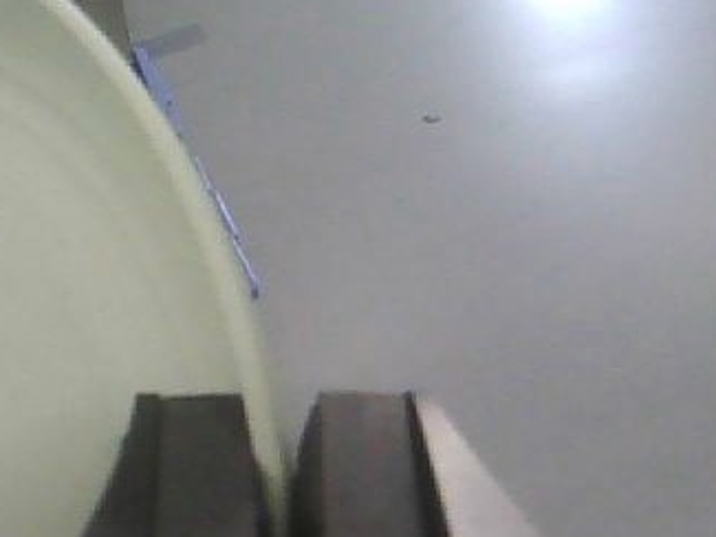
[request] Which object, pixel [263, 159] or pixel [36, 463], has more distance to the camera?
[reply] Pixel [263, 159].
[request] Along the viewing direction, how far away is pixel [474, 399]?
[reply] 1.46 metres.
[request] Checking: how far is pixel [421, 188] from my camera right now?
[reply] 1.85 metres.
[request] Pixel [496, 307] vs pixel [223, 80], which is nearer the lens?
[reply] Pixel [496, 307].
